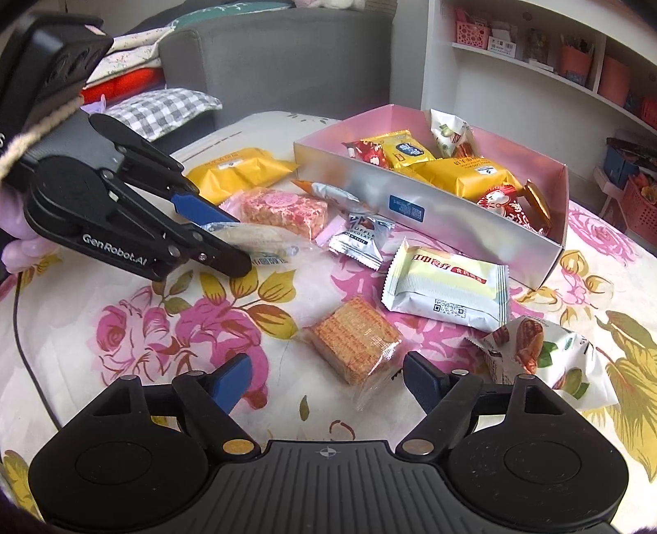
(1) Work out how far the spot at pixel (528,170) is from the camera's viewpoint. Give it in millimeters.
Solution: Approx. 301 millimeters.
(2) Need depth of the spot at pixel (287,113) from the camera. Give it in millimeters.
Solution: Approx. 469 millimeters.
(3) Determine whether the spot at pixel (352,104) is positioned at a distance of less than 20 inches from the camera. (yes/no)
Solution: No.
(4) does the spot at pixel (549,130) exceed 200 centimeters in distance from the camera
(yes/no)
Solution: No.
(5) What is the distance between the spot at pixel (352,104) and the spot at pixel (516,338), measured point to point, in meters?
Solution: Approx. 0.952 meters.
